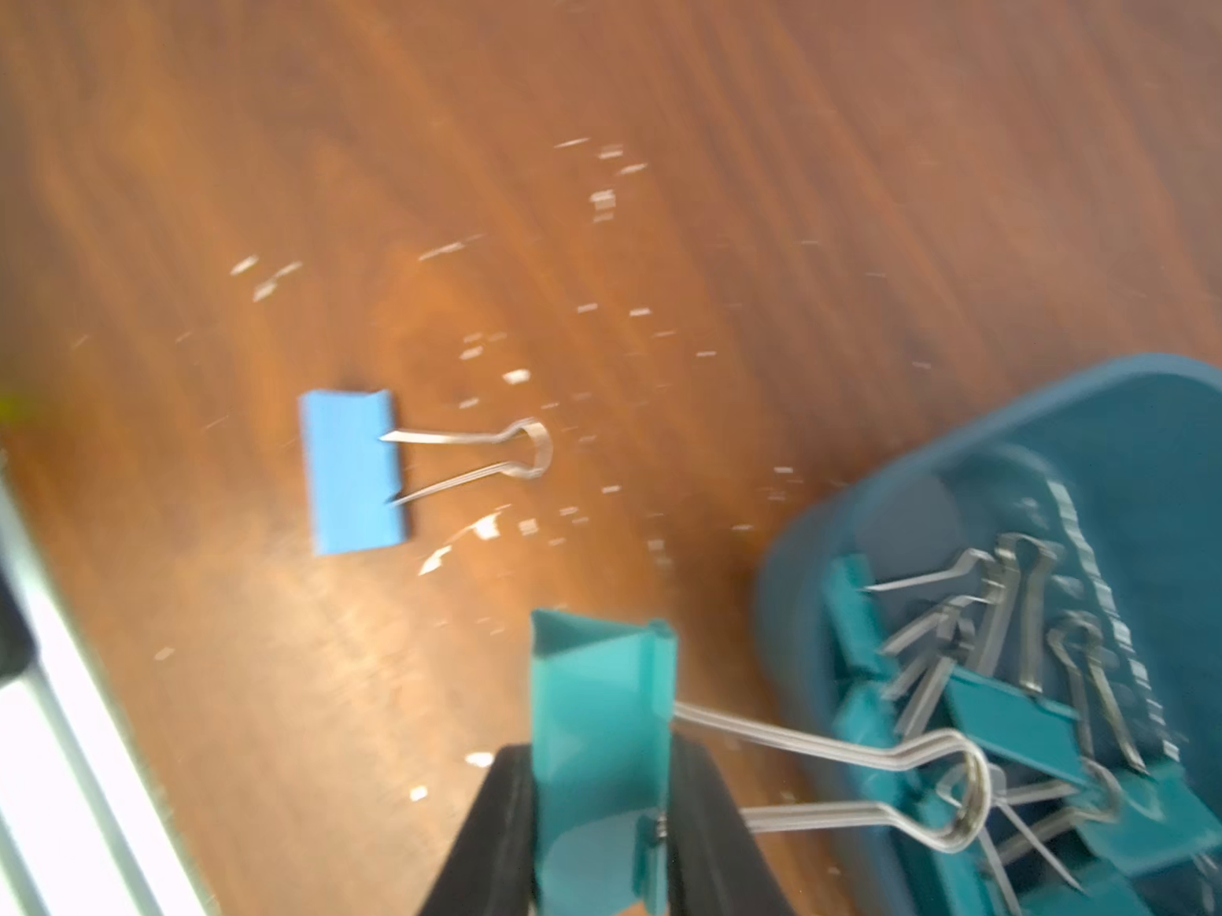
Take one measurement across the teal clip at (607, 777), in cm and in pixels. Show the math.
Real span ≈ 2.2 cm
Edges: (535, 777), (668, 778)
Apparent span = √((668 − 535)² + (778 − 777)²) = 133 px
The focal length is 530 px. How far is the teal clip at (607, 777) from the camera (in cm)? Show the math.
Depth = focal length × real span / apparent span = 530 × 2.2 / 133 = 8.8 cm
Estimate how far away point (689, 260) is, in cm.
22.3
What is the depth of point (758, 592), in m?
0.198
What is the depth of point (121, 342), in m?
0.195
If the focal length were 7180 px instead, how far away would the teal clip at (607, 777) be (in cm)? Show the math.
Depth = focal length × real span / apparent span = 7180 × 2.2 / 133 = 118.8 cm
